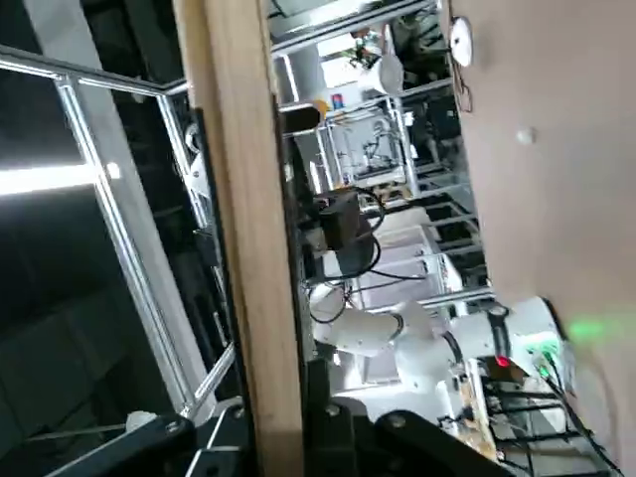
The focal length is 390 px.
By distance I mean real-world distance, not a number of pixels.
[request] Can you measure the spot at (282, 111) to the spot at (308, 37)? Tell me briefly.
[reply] Around 123.7 cm, point to point.
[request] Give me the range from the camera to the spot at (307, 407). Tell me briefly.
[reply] Depth: 11.4 cm.
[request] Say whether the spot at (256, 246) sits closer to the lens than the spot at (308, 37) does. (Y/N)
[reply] Y.
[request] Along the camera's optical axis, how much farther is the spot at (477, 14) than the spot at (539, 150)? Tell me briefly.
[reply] The gap is 19.3 cm.
